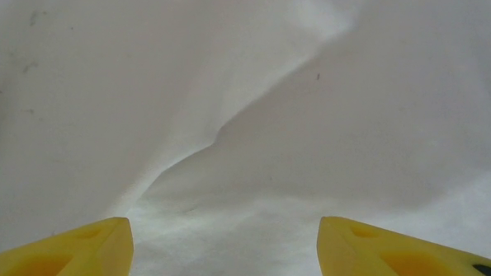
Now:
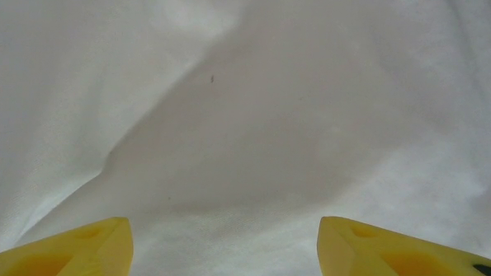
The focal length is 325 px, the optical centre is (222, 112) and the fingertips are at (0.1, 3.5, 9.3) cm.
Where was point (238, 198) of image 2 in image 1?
[334, 189]
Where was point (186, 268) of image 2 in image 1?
[276, 244]
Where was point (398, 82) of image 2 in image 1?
out of view
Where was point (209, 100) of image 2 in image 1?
[314, 96]
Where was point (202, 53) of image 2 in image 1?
[316, 50]
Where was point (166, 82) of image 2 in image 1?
[281, 73]
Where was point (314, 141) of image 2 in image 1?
[411, 150]
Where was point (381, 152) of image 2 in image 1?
[474, 169]
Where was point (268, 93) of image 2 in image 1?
[370, 98]
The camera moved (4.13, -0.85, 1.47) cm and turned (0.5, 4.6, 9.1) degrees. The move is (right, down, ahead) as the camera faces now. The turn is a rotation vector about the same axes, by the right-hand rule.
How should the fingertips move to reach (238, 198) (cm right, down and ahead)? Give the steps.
In image 1: (334, 189)
Lens distortion: small
With the camera's turn undone = (334, 189) rotated by (-0.5, -4.6, -9.1) degrees = (316, 174)
Parallax in x = 316 - 238 = 78 px
Pixels from centre = 316 - 222 = 94 px
Depth = (focal length * move right - pixels from centre * move ahead) / parallax = (325 * 4.13 - 94 * 1.47) / 78 = (1342.25 - 138.18) / 78 = 1204.07 / 78 = 15.4 cm
Right of the camera = (x - centre x) * depth / focal length = (238 - 222) * 15.4 / 325 = 0.8 cm
Down from the camera = (y - centre y) * depth / focal length = (198 - 112) * 15.4 / 325 = 4.1 cm
From the fingertips = (right, down, depth) - fingertips = (0.8, 4.1, 15.4) - (0.1, 3.5, 9.3) = (0.7, 0.6, 6.1) cm
Is that point where the fingertips would close? no
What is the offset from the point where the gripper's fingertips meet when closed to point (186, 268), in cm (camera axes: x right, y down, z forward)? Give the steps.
In image 1: (276, 244)
Lens distortion: small
With the camera's turn undone = (276, 244) rotated by (-0.5, -4.6, -9.1) degrees = (270, 238)
Parallax in x = 270 - 186 = 84 px
Pixels from centre = 270 - 222 = 48 px
Depth = (focal length * move right - pixels from centre * move ahead) / parallax = (325 * 4.13 - 48 * 1.47) / 84 = (1342.25 - 70.56) / 84 = 1271.69 / 84 = 15.1 cm
Right of the camera: about -1.7 cm
Down from the camera: about 7.4 cm
From the fingertips = (right, down, depth) - fingertips = (-1.7, 7.4, 15.1) - (0.1, 3.5, 9.3) = (-1.8, 3.9, 5.8) cm
Is that point where the fingertips would close? no
